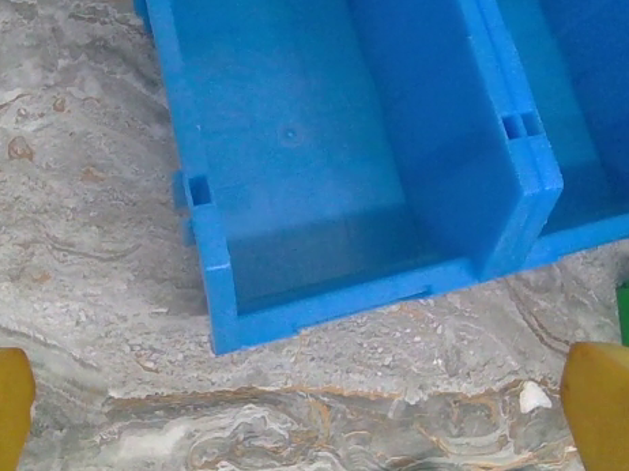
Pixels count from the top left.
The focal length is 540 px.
how far the blue tray near (321,304) from gripper fingers
A: 28 centimeters B: 17 centimeters
B
